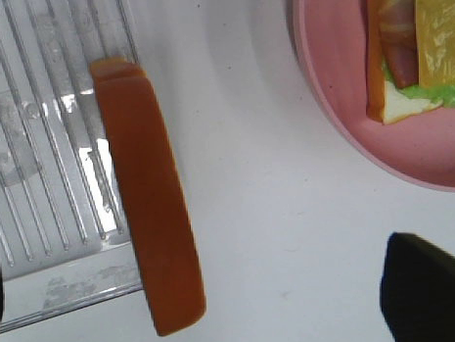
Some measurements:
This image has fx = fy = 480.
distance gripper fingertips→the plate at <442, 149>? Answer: It's 0.238 m.
